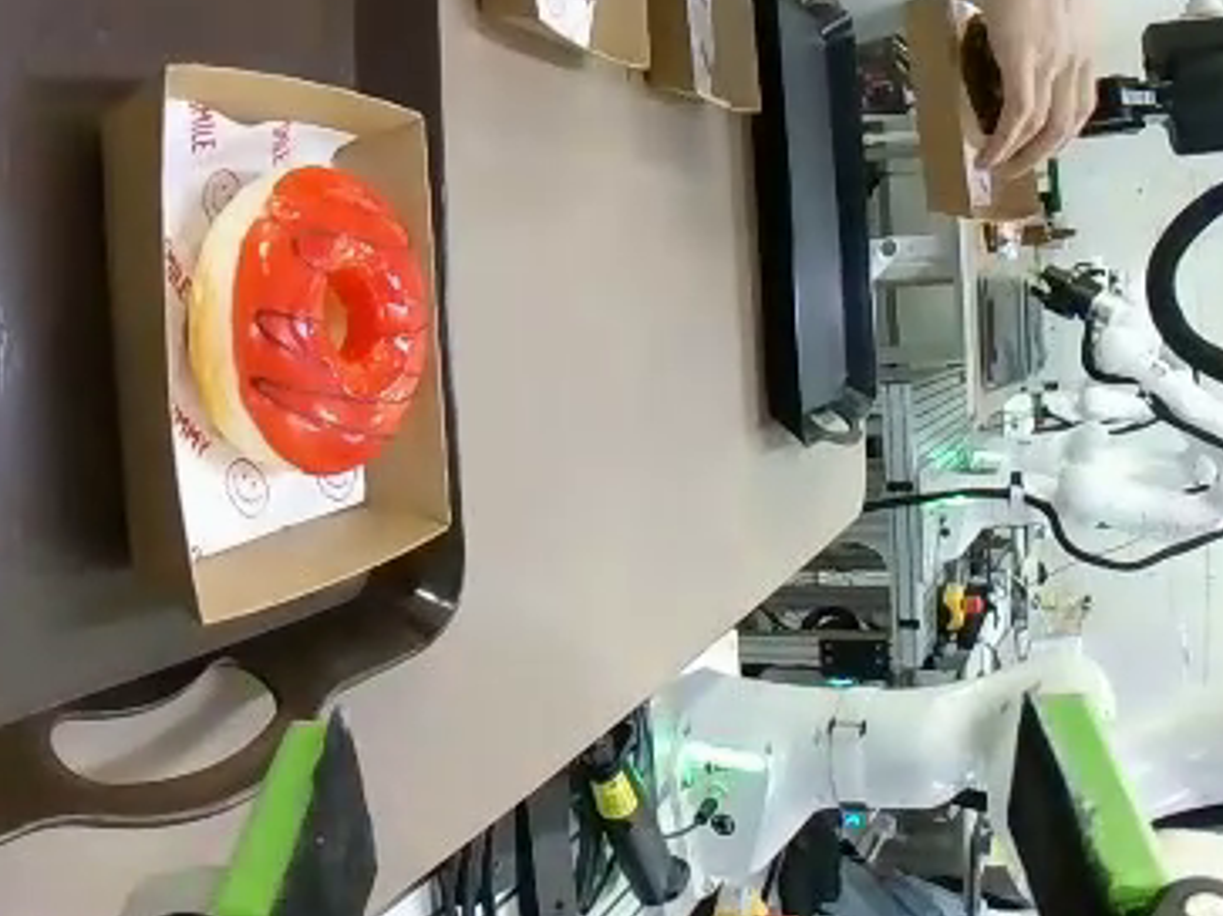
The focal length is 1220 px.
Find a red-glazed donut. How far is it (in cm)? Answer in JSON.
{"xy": [328, 314], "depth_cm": 36.0}
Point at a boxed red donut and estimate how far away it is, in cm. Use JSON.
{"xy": [267, 197], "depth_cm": 33.1}
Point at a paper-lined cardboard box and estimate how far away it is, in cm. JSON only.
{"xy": [682, 35], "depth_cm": 69.0}
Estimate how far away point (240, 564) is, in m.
0.34
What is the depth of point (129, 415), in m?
0.29
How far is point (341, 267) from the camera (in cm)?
35.5
